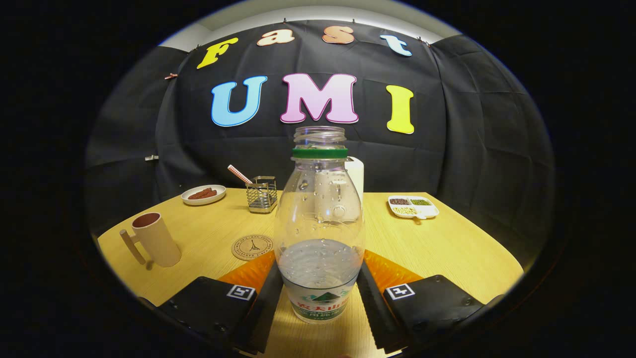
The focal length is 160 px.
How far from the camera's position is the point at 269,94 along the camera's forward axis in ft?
2.033

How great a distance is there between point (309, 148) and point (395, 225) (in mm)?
374

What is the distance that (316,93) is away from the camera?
62.4 cm

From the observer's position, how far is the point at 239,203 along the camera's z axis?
533 mm

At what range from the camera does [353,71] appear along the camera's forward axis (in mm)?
603

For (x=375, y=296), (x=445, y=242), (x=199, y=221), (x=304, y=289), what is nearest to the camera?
(x=375, y=296)

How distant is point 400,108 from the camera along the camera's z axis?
2.134 feet

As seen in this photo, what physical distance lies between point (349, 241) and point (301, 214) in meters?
0.035

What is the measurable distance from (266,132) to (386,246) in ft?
2.212

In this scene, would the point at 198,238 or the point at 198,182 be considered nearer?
the point at 198,238

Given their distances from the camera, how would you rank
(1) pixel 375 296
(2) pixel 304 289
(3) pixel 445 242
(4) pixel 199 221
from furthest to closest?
1. (4) pixel 199 221
2. (3) pixel 445 242
3. (2) pixel 304 289
4. (1) pixel 375 296

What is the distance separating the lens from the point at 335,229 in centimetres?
8.9

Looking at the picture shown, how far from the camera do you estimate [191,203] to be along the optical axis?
0.468 m

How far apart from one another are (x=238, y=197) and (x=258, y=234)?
0.331 meters

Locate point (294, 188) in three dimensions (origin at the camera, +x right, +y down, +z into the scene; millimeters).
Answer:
(-16, 2, 94)

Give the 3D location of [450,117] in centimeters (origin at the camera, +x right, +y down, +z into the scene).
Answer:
(72.4, -44.4, 62.4)

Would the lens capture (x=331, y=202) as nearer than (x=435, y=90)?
Yes

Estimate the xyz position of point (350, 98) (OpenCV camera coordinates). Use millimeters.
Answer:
(125, -455, 634)

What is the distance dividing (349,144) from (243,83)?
652mm

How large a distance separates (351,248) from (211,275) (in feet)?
0.799

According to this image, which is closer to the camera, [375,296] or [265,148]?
[375,296]

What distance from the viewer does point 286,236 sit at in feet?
0.306

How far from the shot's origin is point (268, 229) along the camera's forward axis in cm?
36.4
